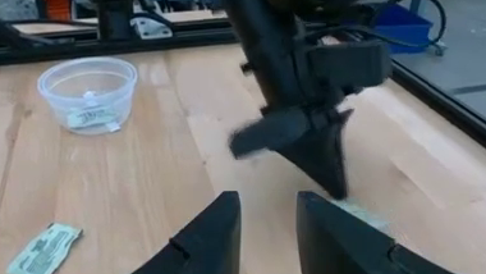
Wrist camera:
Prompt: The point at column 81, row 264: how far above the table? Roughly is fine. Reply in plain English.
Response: Relative to the table, the height of the point at column 81, row 264 is 0 millimeters.

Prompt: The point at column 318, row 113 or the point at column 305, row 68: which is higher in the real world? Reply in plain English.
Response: Of the point at column 318, row 113 and the point at column 305, row 68, the point at column 305, row 68 is higher.

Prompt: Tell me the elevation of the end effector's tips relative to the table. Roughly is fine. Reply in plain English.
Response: The fingertips are 179 millimeters off the table.

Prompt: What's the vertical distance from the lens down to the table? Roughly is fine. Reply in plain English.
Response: The camera is 256 millimeters above the table.

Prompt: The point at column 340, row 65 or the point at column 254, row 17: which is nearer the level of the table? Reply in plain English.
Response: The one that's lower is the point at column 340, row 65.

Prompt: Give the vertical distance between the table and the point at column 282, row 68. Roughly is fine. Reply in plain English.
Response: Relative to the table, the height of the point at column 282, row 68 is 114 millimeters.

